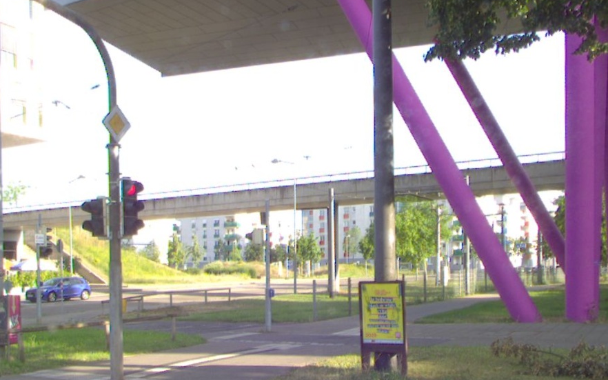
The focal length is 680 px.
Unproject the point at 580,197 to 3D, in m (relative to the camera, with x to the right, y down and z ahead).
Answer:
(7.14, 0.23, 18.17)

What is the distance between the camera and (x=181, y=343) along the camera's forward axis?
48.2ft

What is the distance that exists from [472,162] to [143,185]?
3373cm

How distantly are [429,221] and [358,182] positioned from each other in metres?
19.6

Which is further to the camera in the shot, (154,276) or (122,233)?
(154,276)

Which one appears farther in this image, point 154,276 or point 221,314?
point 154,276

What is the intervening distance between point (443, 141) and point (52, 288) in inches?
1100

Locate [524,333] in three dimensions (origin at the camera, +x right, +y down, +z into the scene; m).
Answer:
(5.26, 3.31, 16.28)

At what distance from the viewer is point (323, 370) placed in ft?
33.1

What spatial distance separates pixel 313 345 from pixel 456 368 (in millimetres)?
4551

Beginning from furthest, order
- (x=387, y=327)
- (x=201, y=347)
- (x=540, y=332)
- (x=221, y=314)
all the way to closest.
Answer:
(x=221, y=314) > (x=540, y=332) > (x=201, y=347) > (x=387, y=327)

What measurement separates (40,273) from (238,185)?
644 inches

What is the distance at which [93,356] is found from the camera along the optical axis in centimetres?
1254

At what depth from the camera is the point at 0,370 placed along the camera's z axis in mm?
10651

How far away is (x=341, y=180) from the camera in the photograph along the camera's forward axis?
148 ft

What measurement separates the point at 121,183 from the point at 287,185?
122 ft

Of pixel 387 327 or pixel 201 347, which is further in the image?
pixel 201 347

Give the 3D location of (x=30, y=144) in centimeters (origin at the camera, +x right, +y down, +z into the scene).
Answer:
(-1973, -316, 4851)

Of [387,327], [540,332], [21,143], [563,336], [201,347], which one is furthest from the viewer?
[21,143]

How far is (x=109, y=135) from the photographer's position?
33.6 feet

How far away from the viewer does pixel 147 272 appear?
232 ft

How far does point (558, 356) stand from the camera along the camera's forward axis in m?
11.7

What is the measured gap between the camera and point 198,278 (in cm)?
6856
